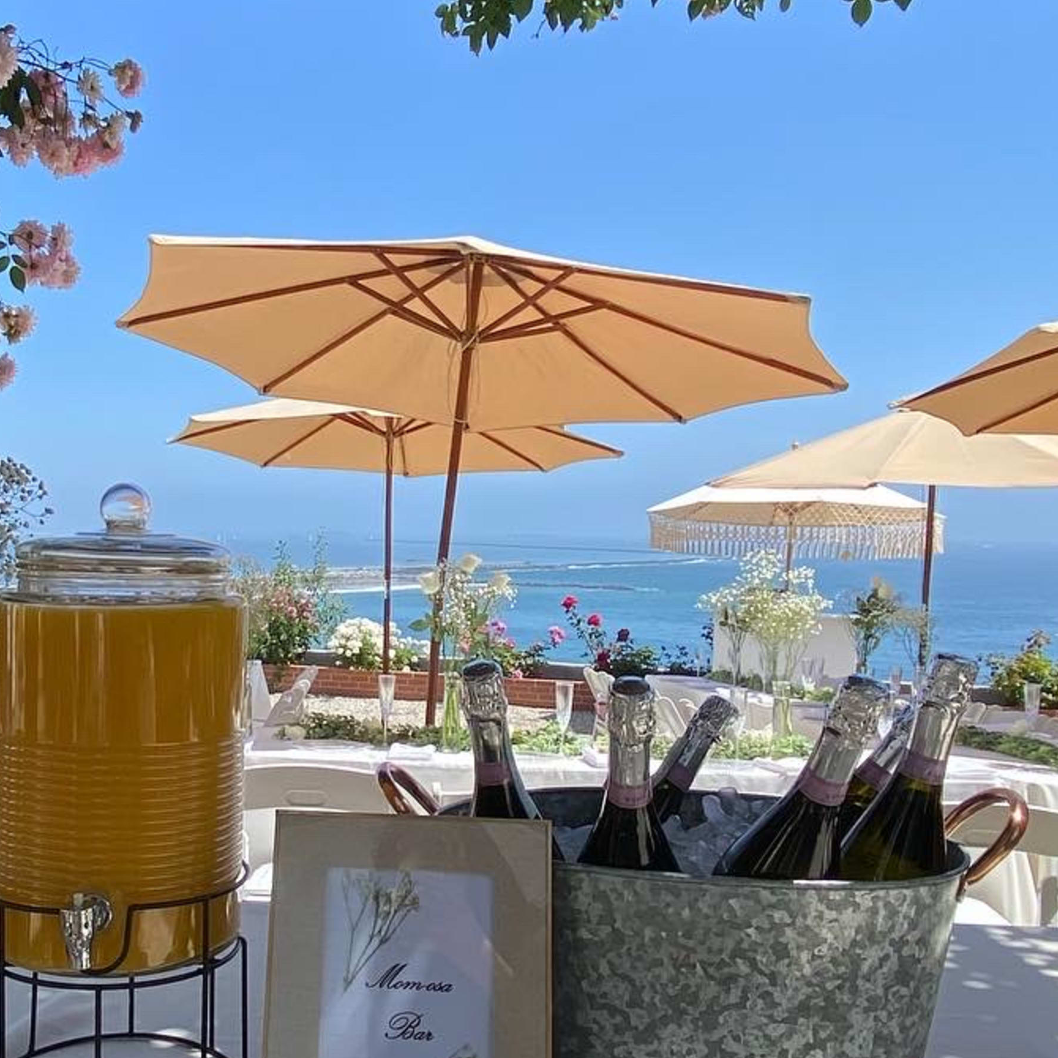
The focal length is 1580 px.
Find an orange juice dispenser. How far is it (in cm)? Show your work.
Pixel: (114, 749)
Opposite edges: (109, 971), (125, 482)
Apparent span = √((125 − 109)² + (971 − 482)²) = 489 px
Real span ≈ 37.6 cm
Depth = focal length × real span / apparent span = 1580 × 37.6 / 489 = 121.5 cm
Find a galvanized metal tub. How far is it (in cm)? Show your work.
Pixel: (739, 999)
Opposite edges: (558, 993), (933, 1005)
Apparent span = √((933 − 558)² + (1005 − 993)²) = 375 px
Real span ≈ 28.6 cm
Depth = focal length × real span / apparent span = 1580 × 28.6 / 375 = 120.5 cm
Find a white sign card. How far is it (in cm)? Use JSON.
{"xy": [407, 1005], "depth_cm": 118.8}
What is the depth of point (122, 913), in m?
1.198
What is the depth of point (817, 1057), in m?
1.210
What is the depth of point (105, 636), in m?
1.205
